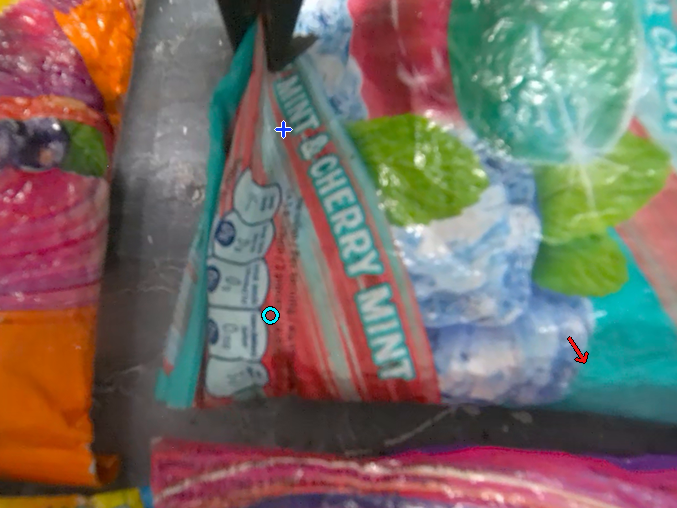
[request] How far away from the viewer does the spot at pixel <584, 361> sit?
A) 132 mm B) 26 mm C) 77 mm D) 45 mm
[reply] C) 77 mm
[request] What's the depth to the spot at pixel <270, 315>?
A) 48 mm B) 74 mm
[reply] B) 74 mm
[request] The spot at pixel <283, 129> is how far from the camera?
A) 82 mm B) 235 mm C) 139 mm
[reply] A) 82 mm
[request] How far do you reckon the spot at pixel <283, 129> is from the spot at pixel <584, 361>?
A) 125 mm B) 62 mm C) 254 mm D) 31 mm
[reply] B) 62 mm
